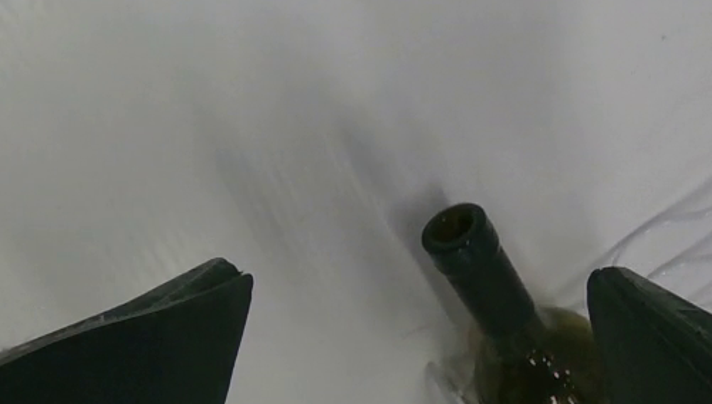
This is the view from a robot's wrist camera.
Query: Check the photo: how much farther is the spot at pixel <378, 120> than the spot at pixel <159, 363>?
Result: 0.160 meters
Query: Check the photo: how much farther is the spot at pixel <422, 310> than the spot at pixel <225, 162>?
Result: 0.065 meters
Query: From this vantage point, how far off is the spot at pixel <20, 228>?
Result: 0.247 meters
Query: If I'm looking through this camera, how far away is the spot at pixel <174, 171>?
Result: 0.252 meters
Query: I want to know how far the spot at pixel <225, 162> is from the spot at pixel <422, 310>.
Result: 0.131 meters
